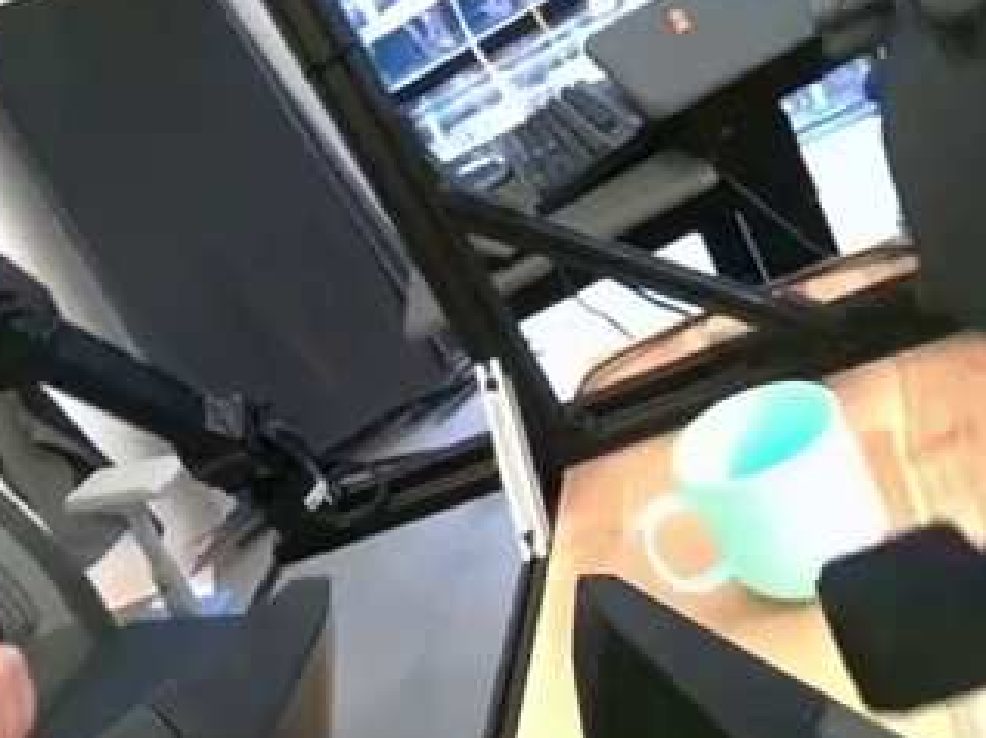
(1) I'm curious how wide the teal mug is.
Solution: Roughly 11.2 cm
